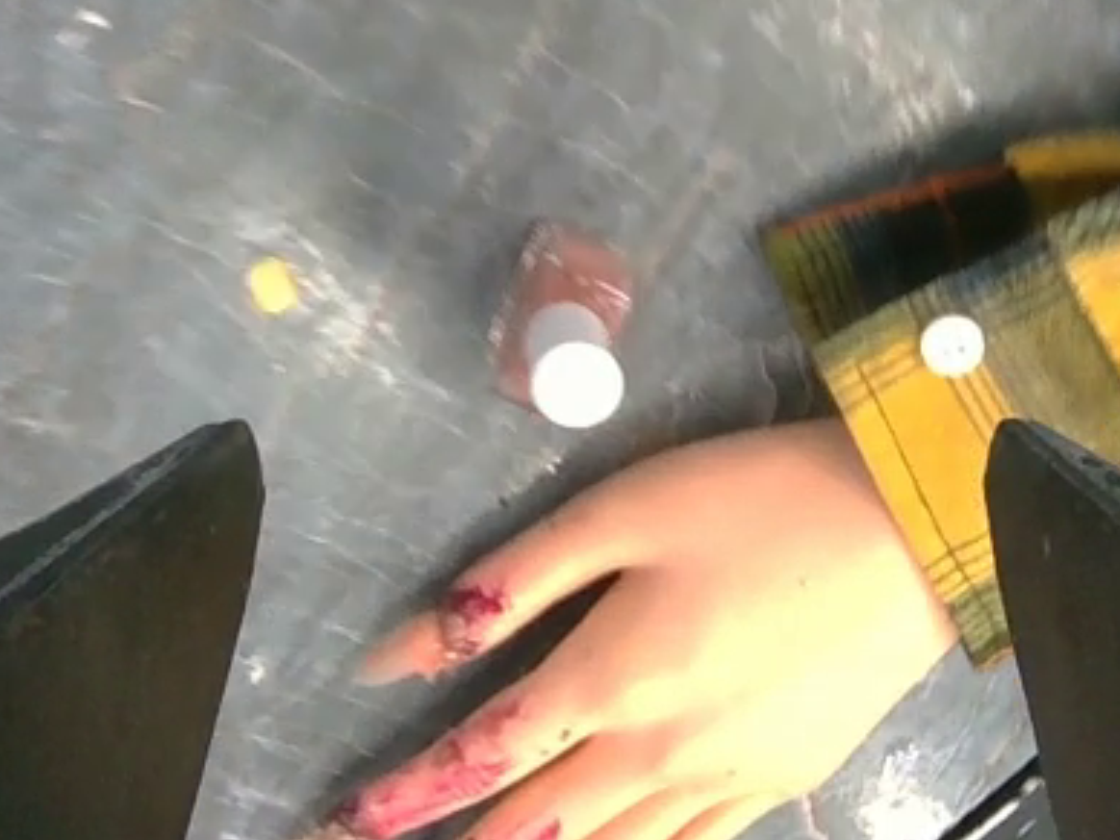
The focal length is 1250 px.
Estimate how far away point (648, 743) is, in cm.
27.3
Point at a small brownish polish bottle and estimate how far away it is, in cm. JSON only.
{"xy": [572, 287], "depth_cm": 24.9}
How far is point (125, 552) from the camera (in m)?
0.107
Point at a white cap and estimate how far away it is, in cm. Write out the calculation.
Location: (572, 370)
Endpoints: (571, 303), (579, 427)
Size in pixels = sqrt((579 - 571)**2 + (427 - 303)**2) = 124 px
Physical size ~ 2.4 cm
Distance from the camera = focal length * physical size / size in pixels = 1250 * 2.4 / 124 = 24.2 cm
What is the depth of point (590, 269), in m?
0.259
